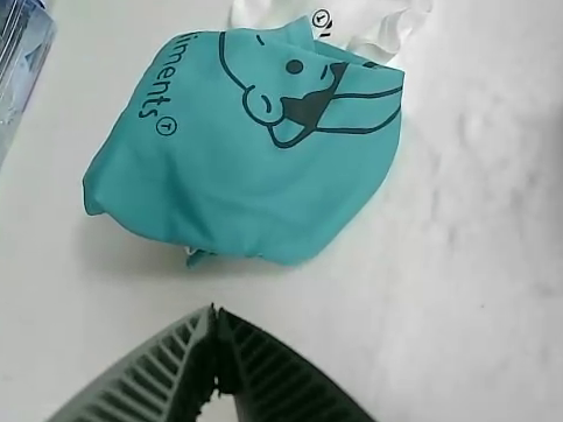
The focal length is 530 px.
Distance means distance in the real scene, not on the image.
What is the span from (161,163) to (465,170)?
0.546ft

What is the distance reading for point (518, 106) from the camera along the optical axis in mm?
294

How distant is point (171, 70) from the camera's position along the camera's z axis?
0.316 metres

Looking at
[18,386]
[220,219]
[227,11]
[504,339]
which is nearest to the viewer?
[504,339]

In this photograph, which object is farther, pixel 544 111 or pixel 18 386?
pixel 18 386

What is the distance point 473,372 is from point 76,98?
0.364 meters

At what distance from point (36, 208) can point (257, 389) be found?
36.7 centimetres

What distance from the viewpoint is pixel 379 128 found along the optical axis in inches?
11.78

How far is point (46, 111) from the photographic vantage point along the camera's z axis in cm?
44.6

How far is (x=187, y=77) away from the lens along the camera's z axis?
30.9 centimetres

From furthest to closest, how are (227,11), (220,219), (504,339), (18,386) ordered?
(227,11) > (18,386) > (220,219) > (504,339)

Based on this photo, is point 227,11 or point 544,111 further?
point 227,11

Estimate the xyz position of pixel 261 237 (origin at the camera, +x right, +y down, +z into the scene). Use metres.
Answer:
(-0.011, 0.015, 0.298)

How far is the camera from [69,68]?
455 millimetres

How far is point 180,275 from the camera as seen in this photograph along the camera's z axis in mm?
338

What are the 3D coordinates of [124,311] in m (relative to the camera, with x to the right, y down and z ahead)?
(-0.105, 0.067, 0.344)

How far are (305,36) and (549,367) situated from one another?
221 mm

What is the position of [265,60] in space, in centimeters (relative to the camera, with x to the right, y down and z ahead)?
(-1.0, -8.9, 31.2)

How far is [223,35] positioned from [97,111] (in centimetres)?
15.3

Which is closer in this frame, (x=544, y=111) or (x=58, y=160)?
(x=544, y=111)

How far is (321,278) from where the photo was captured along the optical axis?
0.988 ft

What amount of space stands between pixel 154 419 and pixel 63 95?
1.363 feet

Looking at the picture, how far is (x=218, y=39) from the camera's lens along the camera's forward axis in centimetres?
32.1
